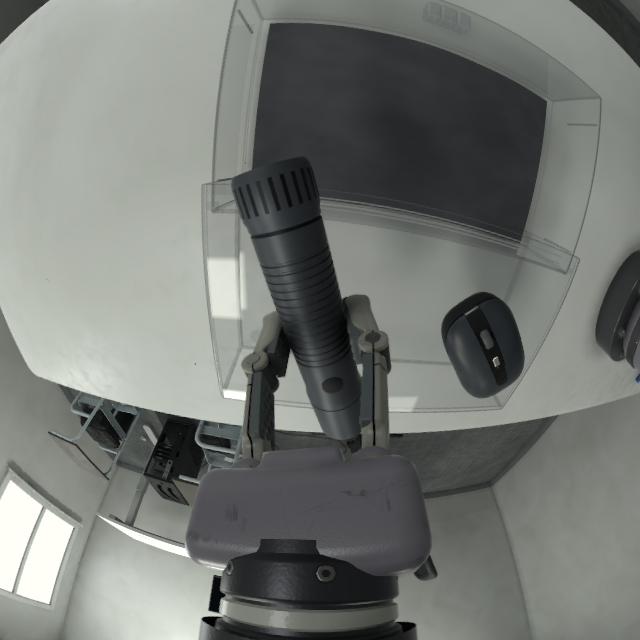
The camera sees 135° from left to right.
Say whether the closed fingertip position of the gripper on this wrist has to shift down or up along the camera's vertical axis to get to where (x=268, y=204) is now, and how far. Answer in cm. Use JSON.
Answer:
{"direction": "up", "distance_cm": 4.5}

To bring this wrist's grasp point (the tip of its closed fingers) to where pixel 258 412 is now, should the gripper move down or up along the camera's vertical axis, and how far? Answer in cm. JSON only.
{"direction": "down", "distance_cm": 2.4}

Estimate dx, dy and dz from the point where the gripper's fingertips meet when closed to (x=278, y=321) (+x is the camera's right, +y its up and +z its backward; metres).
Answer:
(-0.019, 0.005, -0.001)

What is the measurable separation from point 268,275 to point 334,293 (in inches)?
1.10

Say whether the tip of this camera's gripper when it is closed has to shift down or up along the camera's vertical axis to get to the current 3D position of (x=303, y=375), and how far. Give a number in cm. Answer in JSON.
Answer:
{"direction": "down", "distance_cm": 2.2}

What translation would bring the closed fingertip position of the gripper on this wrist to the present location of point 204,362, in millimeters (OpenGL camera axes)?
(-147, -49, -197)

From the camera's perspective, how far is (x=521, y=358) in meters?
0.170

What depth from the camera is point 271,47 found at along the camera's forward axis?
0.142 meters

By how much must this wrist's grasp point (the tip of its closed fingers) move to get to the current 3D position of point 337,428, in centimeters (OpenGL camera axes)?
(1.1, -5.7, -1.9)

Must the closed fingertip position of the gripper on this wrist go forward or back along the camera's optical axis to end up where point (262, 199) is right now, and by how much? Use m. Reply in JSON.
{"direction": "back", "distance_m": 0.045}

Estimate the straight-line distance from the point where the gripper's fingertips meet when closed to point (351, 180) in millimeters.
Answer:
149

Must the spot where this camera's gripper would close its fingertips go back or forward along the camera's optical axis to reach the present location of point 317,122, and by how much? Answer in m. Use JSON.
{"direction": "forward", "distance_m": 0.052}

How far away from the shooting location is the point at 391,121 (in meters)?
0.179

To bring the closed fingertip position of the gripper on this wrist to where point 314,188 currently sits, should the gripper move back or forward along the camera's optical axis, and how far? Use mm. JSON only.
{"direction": "back", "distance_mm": 38}

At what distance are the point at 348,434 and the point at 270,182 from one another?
13.8 cm

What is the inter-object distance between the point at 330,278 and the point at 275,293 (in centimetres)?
2.3

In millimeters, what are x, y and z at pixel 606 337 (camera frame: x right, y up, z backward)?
(469, -29, -268)

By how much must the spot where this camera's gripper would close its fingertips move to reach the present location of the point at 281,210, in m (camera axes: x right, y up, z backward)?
(-0.012, 0.043, 0.043)

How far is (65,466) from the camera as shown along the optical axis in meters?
1.509

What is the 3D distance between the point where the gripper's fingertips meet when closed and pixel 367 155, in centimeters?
16.3
